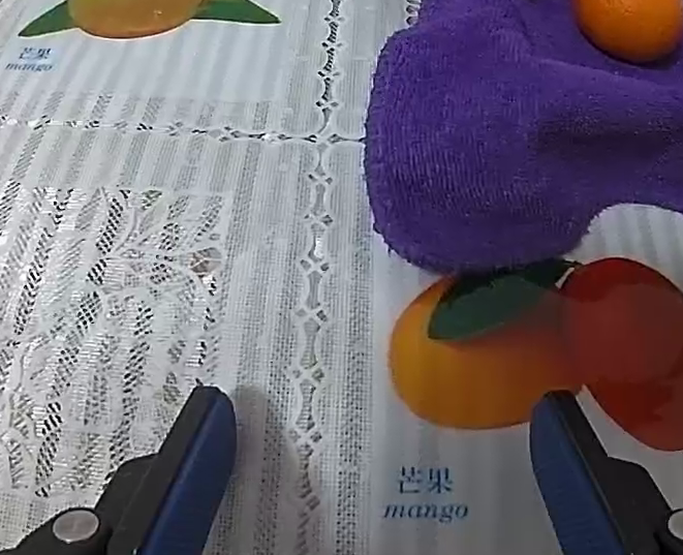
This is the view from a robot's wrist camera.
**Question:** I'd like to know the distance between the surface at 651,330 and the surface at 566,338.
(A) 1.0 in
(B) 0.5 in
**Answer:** (A)

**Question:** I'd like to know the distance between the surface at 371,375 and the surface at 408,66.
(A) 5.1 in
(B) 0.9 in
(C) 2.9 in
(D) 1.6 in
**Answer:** (C)

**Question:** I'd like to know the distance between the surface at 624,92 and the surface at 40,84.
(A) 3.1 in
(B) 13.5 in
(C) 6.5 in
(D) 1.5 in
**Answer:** (C)

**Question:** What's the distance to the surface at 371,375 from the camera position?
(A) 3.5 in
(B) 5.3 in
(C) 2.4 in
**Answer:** (B)

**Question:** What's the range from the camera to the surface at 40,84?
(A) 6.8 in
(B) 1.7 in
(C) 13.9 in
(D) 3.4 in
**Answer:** (A)

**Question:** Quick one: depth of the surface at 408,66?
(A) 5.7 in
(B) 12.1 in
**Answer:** (A)

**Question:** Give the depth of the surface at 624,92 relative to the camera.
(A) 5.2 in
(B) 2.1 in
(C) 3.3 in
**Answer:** (A)

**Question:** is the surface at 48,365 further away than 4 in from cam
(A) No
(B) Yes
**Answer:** (B)

